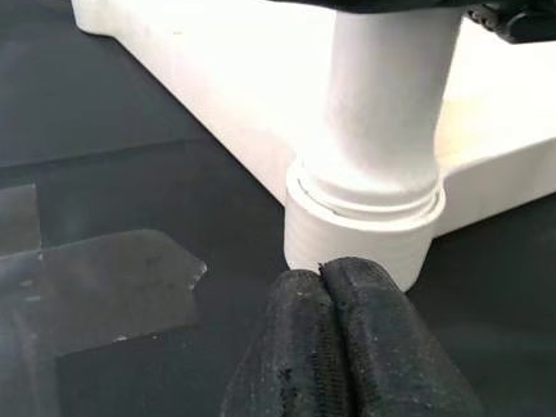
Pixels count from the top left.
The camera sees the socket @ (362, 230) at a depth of 12.5 cm.
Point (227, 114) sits 23.9 cm from the camera.
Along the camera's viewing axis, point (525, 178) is 20.1 cm out.
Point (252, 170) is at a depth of 22.6 cm.
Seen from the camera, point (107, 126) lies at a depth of 26.3 cm.
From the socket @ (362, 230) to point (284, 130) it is 9.0 cm.
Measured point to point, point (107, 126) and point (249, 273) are 12.9 cm apart.
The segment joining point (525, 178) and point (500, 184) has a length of 1.5 cm.
